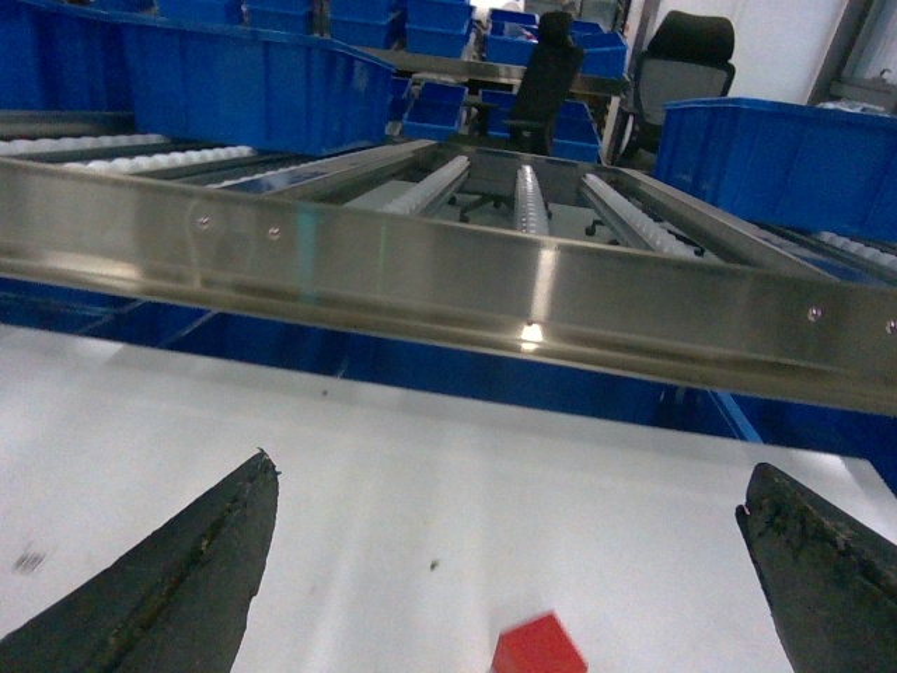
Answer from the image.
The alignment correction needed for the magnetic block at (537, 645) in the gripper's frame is 3.0 cm to the right and 21.5 cm down.
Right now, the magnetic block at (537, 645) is 24.0 cm from the gripper tips.
